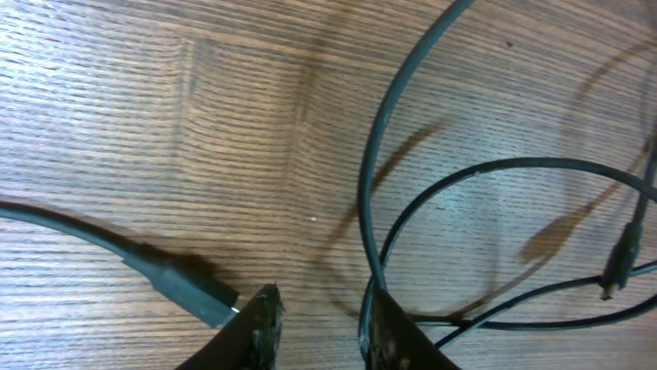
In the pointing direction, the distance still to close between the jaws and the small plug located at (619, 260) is 6.0 cm.
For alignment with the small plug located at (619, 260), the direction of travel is right.
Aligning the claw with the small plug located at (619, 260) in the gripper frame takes 14.4 cm right and 3.2 cm down.
